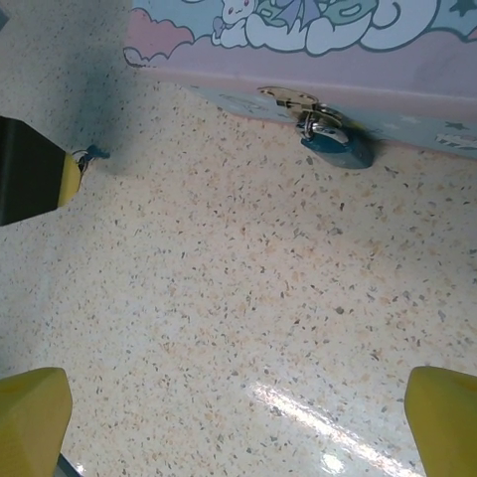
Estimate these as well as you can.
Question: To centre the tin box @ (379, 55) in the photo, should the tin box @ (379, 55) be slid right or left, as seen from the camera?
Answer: Left.

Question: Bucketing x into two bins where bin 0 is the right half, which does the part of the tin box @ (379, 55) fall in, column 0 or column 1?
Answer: Column 0.

